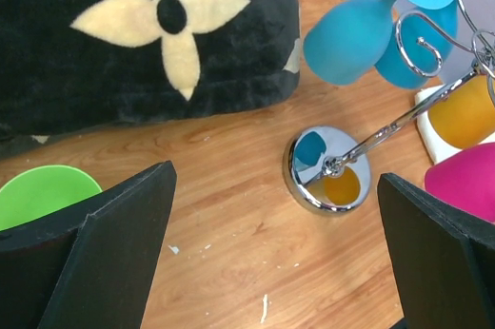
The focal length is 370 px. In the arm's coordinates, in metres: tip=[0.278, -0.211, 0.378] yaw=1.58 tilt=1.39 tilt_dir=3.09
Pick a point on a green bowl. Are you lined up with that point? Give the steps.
Green bowl: pixel (44, 189)
Spot straight below the gripper: (174, 281)
Offset right in the picture ~ -0.135 m
Offset up in the picture ~ 0.048 m
Picture right, in the arm's axes = (cos(yaw), sin(yaw)) = (cos(1.58), sin(1.58)) = (-0.009, 1.000)
Picture up, in the arm's axes = (-sin(yaw), cos(yaw)) = (-1.000, -0.009)
Move = offset right * picture right + offset up * picture up = -0.135 * (-0.009, 1.000) + 0.048 * (-1.000, -0.009) = (-0.047, -0.135) m
New position = tip + move = (0.278, -0.211) + (-0.047, -0.135) = (0.231, -0.346) m
Length of the move = sqrt((-0.047)**2 + (-0.135)**2) = 0.143 m
Lined up (within 0.02 m)? 0.143 >= 0.02, so no
